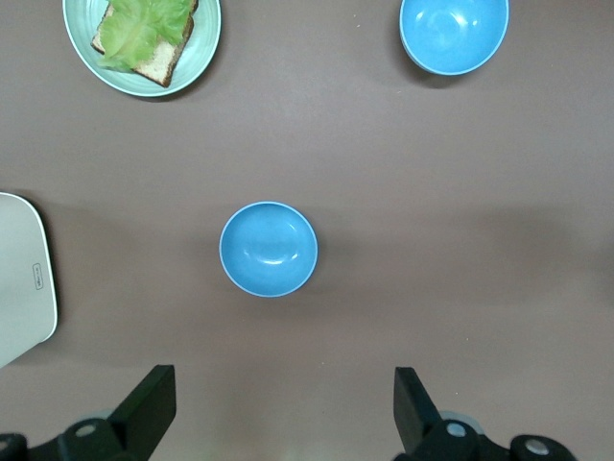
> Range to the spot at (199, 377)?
Close to 604 millimetres.
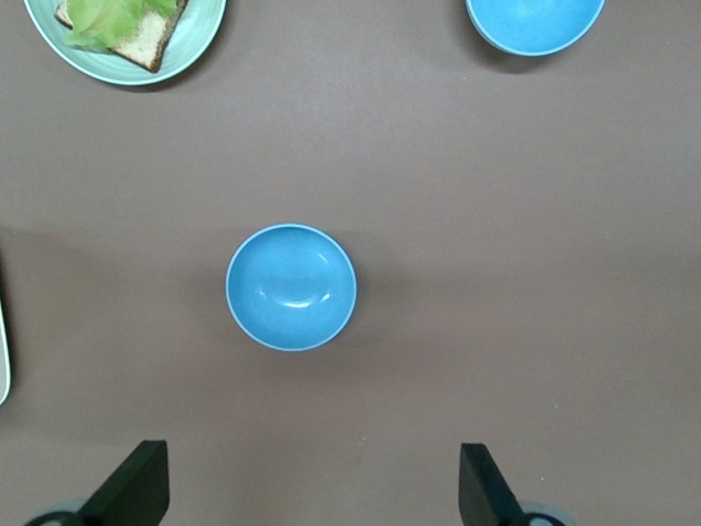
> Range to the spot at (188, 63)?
Close to 489 millimetres.
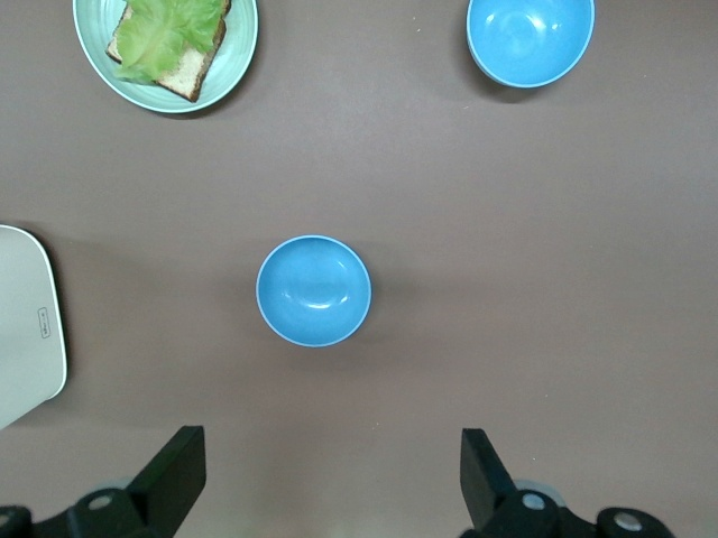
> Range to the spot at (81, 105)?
Close to 508 millimetres.
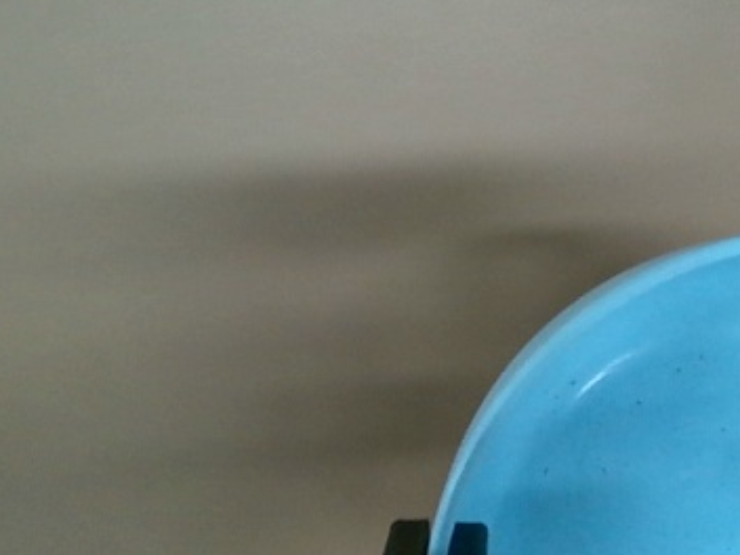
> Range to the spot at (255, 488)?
Close to 314 millimetres.
